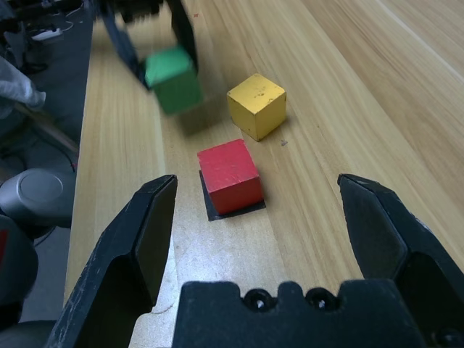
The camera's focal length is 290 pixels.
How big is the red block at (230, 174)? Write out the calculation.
Physical size ≈ 5.5 cm
Edges: (220, 144), (241, 208)
Apparent size = √((241 - 220)² + (208 - 144)²) = 67 px
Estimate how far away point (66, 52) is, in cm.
201.9
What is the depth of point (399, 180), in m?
0.230
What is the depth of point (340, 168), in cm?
24.5
